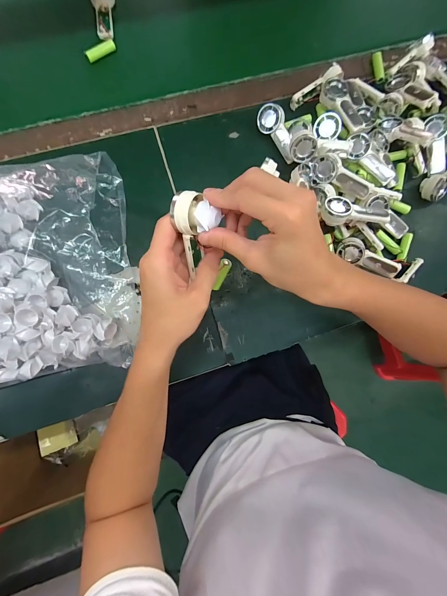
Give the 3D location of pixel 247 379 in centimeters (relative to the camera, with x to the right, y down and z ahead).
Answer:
(4.3, 14.8, 46.8)

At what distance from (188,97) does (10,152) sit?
0.289 m

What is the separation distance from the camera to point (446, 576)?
187mm

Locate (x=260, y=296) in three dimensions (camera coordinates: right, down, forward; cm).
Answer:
(5.7, -0.2, 39.8)

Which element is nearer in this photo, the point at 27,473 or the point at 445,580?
the point at 445,580

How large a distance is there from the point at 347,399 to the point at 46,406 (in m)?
0.931

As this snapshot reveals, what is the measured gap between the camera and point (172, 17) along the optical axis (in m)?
0.581

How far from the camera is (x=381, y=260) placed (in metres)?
0.390

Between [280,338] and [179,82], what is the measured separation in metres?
0.699

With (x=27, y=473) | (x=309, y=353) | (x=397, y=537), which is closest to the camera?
(x=397, y=537)

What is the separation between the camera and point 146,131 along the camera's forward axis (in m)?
0.412

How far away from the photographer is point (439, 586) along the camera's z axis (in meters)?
0.184

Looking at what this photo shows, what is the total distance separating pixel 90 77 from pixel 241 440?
810 mm

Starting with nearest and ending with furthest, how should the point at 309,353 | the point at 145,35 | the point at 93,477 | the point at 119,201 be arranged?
the point at 93,477 < the point at 119,201 < the point at 145,35 < the point at 309,353

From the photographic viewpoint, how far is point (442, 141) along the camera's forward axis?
0.420m

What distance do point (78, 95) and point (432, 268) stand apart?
0.806m

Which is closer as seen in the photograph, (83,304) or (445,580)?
(445,580)

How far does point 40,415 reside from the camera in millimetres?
358

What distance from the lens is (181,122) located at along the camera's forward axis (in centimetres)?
42.1

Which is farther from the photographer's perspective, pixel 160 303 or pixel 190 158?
pixel 190 158

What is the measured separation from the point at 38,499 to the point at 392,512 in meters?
0.950

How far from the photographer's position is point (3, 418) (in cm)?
35.0

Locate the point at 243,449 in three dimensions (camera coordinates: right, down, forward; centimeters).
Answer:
(3.1, 23.7, 40.4)
